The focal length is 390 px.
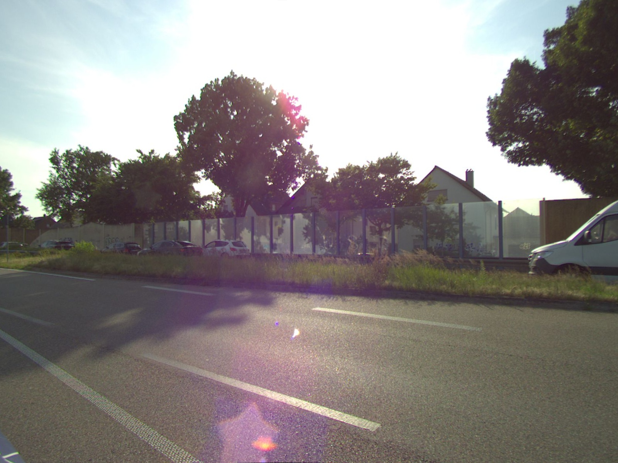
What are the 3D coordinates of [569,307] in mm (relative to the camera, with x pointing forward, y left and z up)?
(7608, -4899, -1392)

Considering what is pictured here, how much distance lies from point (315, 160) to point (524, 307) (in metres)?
29.6

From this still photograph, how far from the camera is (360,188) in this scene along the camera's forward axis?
2740 cm

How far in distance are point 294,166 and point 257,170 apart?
17.7 feet

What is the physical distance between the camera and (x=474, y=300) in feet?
27.3

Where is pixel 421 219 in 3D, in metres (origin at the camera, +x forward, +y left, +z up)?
(27.38, -7.82, 0.81)

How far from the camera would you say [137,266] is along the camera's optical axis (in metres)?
13.4

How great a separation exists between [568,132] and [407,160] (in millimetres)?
10068

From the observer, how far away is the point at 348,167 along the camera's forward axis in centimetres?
3248

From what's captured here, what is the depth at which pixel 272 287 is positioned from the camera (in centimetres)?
1028

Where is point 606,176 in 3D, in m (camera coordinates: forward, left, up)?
(18.65, -13.67, 2.44)

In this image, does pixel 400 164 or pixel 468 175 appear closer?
pixel 400 164

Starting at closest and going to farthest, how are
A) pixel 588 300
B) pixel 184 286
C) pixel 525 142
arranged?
1. pixel 588 300
2. pixel 184 286
3. pixel 525 142

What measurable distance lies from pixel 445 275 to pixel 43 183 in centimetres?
6282

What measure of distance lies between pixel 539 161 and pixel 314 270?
18404mm

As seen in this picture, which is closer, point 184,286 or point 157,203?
point 184,286

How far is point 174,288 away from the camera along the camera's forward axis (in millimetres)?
10549

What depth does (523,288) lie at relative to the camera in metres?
8.41

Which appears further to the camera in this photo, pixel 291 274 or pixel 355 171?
pixel 355 171

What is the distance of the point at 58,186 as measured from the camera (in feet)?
180

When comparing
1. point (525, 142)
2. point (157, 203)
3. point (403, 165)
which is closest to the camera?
point (525, 142)

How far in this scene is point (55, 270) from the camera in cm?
1529

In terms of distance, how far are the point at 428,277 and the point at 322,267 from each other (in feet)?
10.4
